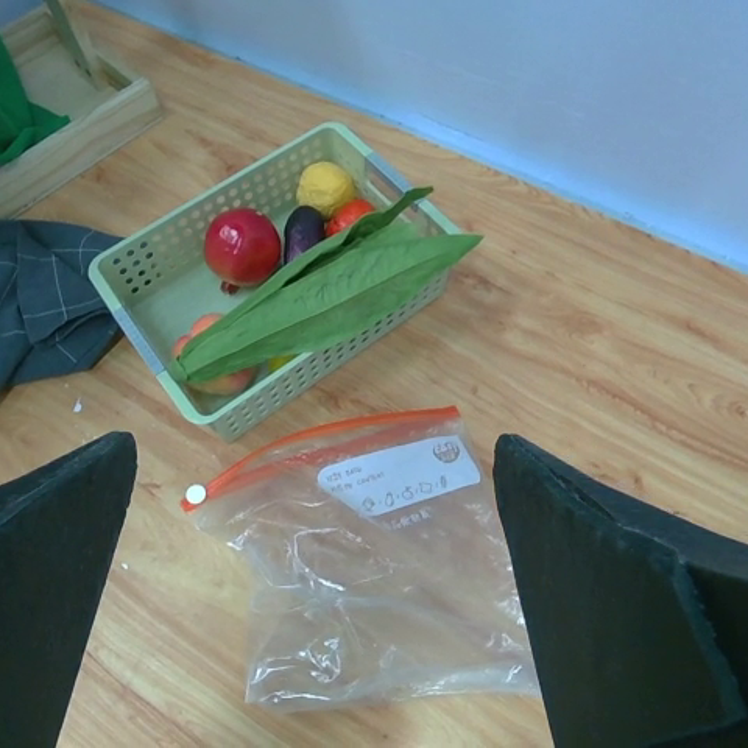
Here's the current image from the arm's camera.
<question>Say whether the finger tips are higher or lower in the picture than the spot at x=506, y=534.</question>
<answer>In the picture, the finger tips appear higher than the spot at x=506, y=534.</answer>
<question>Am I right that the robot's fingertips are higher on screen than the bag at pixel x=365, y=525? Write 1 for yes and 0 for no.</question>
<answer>1.</answer>
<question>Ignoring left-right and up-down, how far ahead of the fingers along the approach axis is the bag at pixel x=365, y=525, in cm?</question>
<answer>Roughly 12.8 centimeters.</answer>
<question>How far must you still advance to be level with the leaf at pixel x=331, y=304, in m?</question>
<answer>Close to 0.280 meters.</answer>
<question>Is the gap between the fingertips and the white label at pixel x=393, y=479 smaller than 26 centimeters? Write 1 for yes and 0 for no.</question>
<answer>0</answer>
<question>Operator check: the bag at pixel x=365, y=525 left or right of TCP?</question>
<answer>From what I can see, right.</answer>
